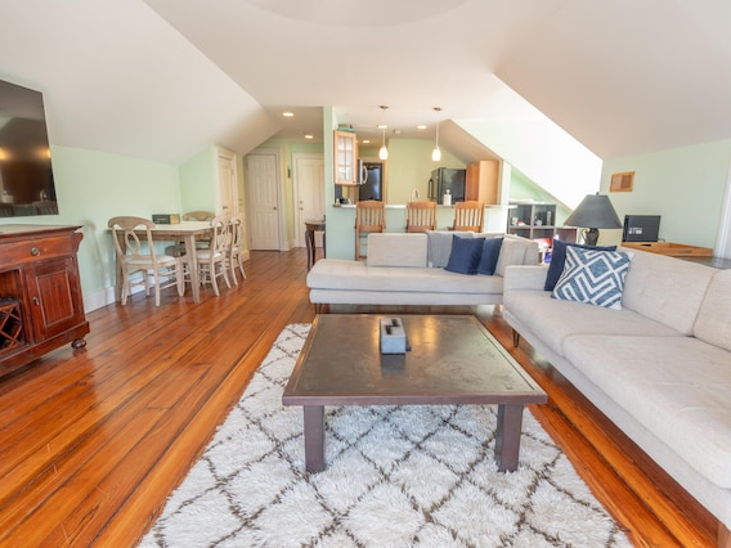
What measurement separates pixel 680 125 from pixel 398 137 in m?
5.14

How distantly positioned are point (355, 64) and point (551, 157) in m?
3.61

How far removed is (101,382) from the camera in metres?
2.29

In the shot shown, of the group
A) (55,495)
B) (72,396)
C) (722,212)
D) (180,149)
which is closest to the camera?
(55,495)

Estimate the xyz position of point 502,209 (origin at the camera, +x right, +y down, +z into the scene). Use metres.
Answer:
(2.03, -0.96, 5.37)

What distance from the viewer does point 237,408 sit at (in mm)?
1980

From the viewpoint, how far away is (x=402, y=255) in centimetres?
390

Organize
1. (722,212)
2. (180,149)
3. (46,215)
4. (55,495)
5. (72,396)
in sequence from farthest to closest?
1. (180,149)
2. (46,215)
3. (722,212)
4. (72,396)
5. (55,495)

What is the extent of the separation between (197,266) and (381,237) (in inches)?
83.9

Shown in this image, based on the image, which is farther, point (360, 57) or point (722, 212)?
point (360, 57)

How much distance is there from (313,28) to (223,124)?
8.90 ft

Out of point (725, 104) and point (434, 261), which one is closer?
point (725, 104)

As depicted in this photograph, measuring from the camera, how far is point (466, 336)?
2.00 metres

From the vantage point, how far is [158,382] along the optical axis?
229 cm

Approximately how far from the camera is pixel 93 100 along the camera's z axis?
3.26 metres

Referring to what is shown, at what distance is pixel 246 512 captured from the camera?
131cm

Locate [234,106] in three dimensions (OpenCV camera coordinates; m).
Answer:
(-1.64, -2.12, 4.73)

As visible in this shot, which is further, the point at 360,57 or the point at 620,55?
the point at 360,57

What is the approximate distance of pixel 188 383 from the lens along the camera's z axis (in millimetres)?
2268

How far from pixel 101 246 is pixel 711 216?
18.1 feet

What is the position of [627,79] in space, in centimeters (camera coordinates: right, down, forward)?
(193, -143, 265)

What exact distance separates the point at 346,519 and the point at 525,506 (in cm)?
65

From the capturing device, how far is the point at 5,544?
123cm
